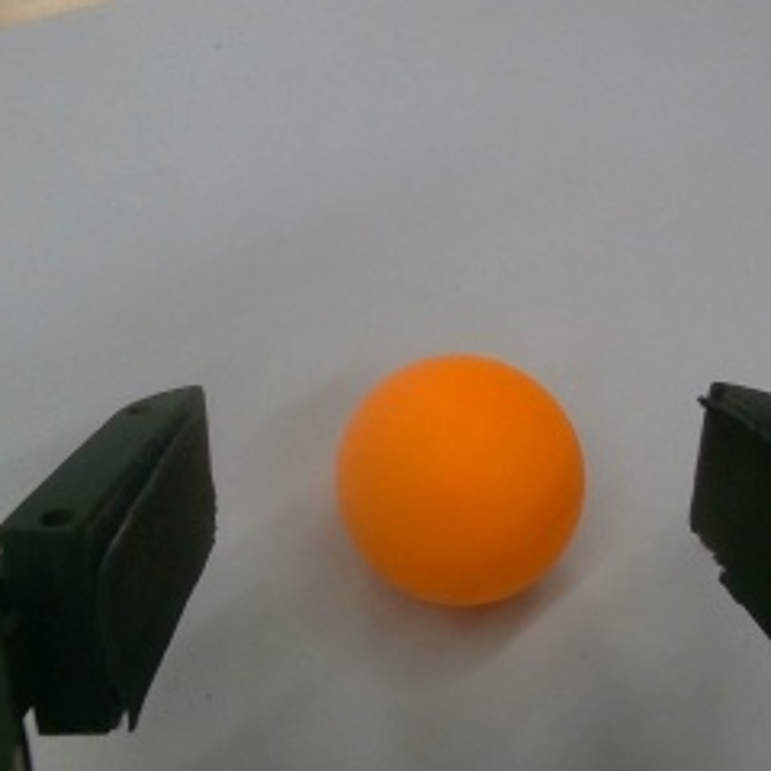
Q1. How wide do my fingers need to spread to hold the orange ball at (460, 477)?
(A) 1.6 cm
(B) 5.7 cm
(C) 3.7 cm
(D) 2.5 cm
A1. (C)

